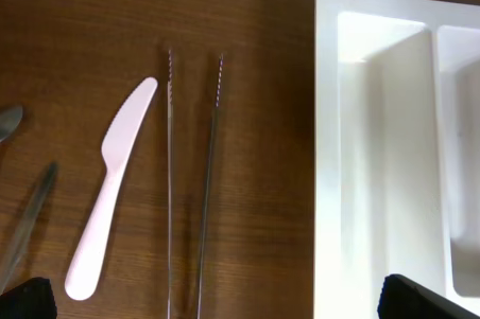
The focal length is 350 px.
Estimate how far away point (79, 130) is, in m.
0.26
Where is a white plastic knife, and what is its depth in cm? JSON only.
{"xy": [120, 136], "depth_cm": 26.2}
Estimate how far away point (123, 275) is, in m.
0.25
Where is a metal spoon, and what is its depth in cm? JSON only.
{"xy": [2, 124], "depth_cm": 25.6}
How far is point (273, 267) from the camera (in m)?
0.26
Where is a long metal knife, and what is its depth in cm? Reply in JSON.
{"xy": [17, 247], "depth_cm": 24.2}
